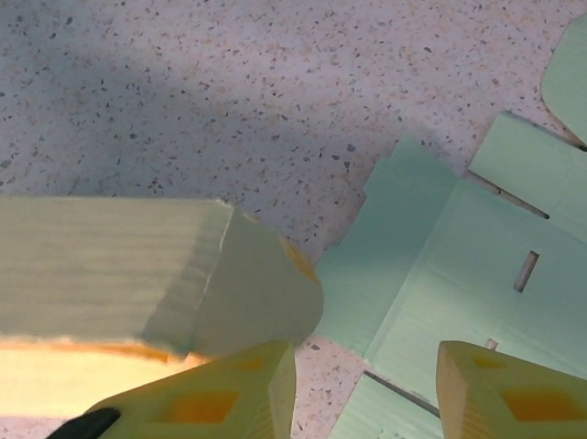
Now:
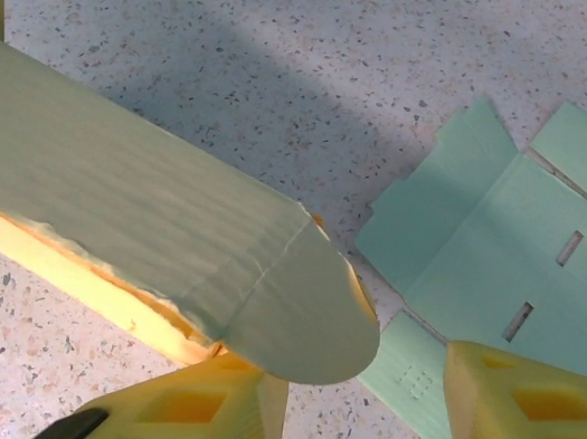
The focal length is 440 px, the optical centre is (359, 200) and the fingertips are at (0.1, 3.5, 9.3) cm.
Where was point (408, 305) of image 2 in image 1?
[370, 366]
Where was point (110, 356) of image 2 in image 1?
out of view
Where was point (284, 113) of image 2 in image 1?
[211, 190]
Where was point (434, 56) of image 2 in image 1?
[355, 92]
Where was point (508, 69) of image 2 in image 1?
[435, 89]
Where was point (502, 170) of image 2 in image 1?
[444, 202]
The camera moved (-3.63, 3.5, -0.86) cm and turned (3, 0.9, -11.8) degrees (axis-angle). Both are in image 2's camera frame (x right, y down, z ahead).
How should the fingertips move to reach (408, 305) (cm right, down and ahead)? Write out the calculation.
Same point in image 1: (370, 366)
Lens distortion: small
Corrected for the turn = (370, 366) rotated by (-3, -0.9, 11.8) degrees = (326, 391)
Parallax in y = 391 − 305 = 86 px
Pixels from centre = 391 − 200 = 191 px
Depth = (focal length × move down − pixels from centre × move ahead) / parallax = (440 × 3.5 − 191 × (-0.86)) / 86 = (1540 − (-164.26)) / 86 = 1704.26 / 86 = 19.8 cm
Right of the camera = (x − centre x) × depth / focal length = (408 − 359) × 19.8 / 440 = 2.2 cm
Down from the camera = (y − centre y) × depth / focal length = (305 − 200) × 19.8 / 440 = 4.7 cm
From the fingertips = (right, down, depth) − fingertips = (2.2, 4.7, 19.8) − (0.1, 3.5, 9.3) = (2.1, 1.2, 10.5) cm
Between the fingers? no
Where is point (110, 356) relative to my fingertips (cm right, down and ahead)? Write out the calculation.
Same point in image 1: out of view, so can't triangulate
Depth ≈ 18.1 cm
Right of the camera ≈ -10.4 cm
Down from the camera ≈ 6.6 cm
From the fingertips = (right, down, depth) − fingertips = (-10.4, 6.6, 18.1) − (0.1, 3.5, 9.3) = (-10.5, 3.1, 8.8) cm
Between the fingers? no
